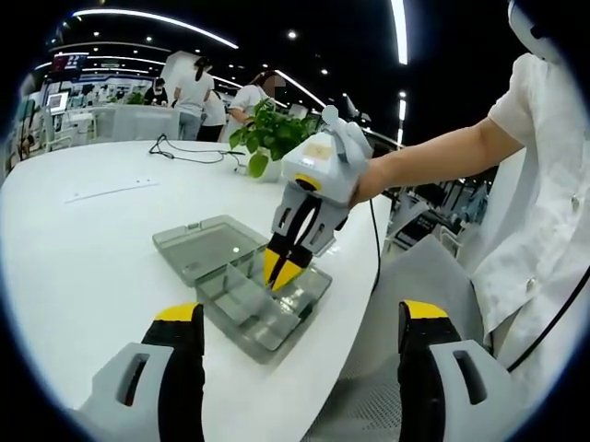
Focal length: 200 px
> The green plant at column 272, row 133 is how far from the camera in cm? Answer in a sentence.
The camera is 64.1 centimeters from the green plant at column 272, row 133.
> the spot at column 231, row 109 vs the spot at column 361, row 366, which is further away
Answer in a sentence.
The more distant is the spot at column 231, row 109.
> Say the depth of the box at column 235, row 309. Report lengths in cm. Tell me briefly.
22.1 centimeters or so.
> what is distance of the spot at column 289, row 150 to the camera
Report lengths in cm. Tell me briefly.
Estimated at 67.6 centimeters.
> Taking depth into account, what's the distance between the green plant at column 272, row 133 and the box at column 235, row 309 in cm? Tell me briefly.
Straight line: 59.6 centimeters.
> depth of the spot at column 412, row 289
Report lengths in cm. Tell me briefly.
About 28.4 centimeters.
